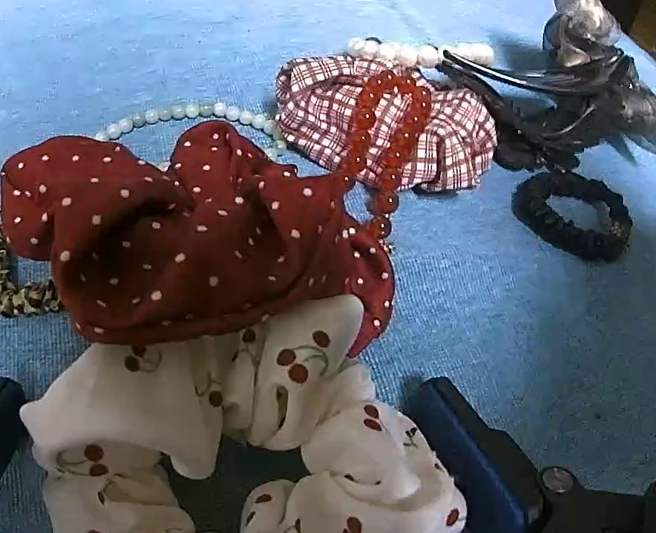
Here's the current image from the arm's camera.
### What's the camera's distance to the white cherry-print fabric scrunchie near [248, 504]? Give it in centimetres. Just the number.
8.4

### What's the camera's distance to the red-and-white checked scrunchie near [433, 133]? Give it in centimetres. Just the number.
14.9

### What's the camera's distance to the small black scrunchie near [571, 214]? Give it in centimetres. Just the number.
17.6

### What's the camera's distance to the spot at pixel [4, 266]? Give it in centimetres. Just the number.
11.3

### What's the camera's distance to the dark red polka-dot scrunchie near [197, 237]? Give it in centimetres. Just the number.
7.4

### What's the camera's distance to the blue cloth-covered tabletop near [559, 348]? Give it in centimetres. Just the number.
13.8

